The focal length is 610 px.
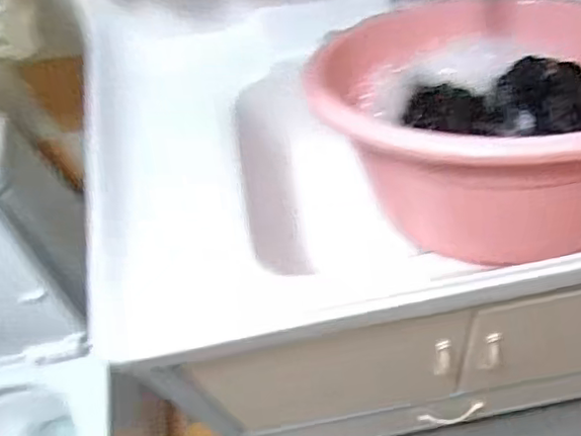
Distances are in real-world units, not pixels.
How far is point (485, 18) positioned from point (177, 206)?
17.67 inches

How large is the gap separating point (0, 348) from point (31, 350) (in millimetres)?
51

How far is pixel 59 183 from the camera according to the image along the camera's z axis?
1117 mm

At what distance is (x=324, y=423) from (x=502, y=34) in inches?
28.32

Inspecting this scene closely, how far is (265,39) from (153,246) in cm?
30.8

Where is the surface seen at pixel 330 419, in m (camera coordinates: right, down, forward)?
(0.076, 0.373, 1.102)

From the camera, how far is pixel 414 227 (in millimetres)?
654

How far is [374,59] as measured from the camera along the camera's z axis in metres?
0.775

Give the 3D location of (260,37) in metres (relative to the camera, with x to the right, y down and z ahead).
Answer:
(-0.025, -0.219, 0.846)

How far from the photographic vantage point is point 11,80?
1.082m

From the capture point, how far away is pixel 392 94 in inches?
30.03

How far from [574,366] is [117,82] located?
86.0 cm

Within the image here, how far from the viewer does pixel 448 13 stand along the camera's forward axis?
80.6cm

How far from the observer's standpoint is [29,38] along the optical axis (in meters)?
0.867

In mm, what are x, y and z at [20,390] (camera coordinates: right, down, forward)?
(-474, 326, 1216)

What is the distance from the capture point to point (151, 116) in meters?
0.807

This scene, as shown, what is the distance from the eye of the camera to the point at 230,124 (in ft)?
2.714
